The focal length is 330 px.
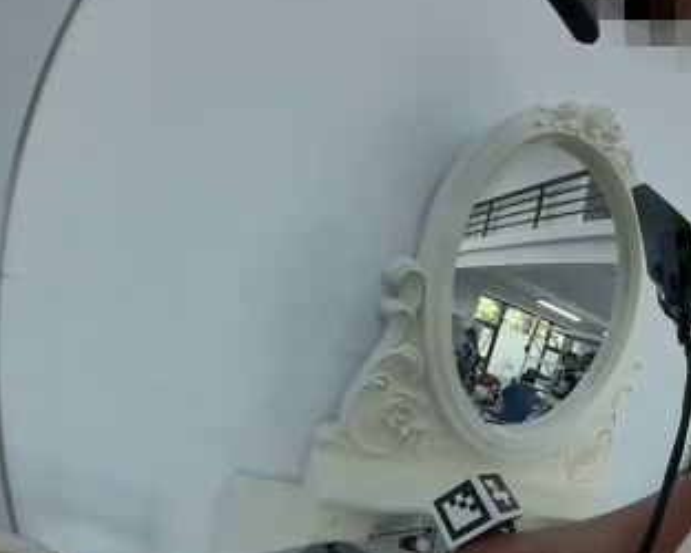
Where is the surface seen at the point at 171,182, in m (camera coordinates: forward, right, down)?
(0.530, -0.278, -0.168)

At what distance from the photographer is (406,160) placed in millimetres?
599

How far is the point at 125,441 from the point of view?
0.487m

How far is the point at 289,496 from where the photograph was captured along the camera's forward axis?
0.514 metres

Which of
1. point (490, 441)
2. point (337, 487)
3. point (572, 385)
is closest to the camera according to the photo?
point (337, 487)

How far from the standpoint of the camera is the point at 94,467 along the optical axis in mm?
469

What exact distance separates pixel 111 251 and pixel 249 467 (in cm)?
46.3

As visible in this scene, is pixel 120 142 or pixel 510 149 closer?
pixel 120 142

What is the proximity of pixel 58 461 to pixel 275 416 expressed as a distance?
46.9 centimetres

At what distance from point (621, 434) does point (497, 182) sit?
0.736 meters

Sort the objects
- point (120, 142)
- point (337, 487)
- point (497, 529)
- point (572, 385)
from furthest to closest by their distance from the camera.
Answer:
1. point (572, 385)
2. point (120, 142)
3. point (337, 487)
4. point (497, 529)

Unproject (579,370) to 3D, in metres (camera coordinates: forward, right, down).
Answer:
(0.706, 0.569, 0.190)

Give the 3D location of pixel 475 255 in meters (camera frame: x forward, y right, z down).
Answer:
(0.629, 0.240, -0.046)

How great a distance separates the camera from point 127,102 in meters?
0.520

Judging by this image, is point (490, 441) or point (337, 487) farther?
point (490, 441)

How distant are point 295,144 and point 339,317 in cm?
29.7

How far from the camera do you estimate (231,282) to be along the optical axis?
21.29 inches

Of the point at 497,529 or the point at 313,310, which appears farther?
the point at 313,310

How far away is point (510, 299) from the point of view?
2.172 ft

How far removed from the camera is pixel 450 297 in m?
0.548

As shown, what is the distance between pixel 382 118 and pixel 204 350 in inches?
19.69

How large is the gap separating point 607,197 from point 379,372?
701 mm

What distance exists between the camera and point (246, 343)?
1.775ft
